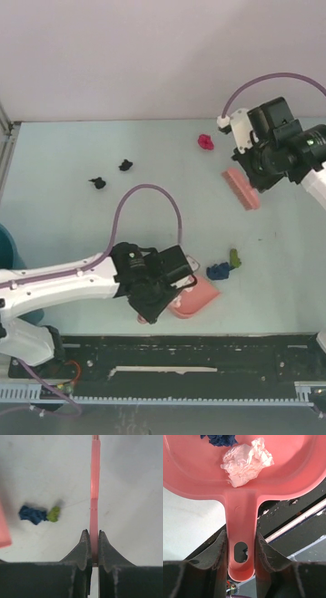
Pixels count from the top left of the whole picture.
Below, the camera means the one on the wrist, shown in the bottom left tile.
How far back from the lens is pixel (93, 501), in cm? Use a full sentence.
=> Pixel (93, 501) lies at roughly 16.6 centimeters from the camera.
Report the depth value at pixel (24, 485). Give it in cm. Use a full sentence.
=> Pixel (24, 485) sits 36.7 centimeters from the camera.
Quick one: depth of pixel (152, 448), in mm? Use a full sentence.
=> In this image, the depth of pixel (152, 448) is roughly 371 millimeters.
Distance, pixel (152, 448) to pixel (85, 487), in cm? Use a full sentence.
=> A straight line from pixel (152, 448) to pixel (85, 487) would be 20.8 centimeters long.
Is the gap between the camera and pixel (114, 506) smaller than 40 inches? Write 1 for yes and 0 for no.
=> 1
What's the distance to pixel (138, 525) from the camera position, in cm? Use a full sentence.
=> In camera coordinates, pixel (138, 525) has a depth of 43.1 centimeters.
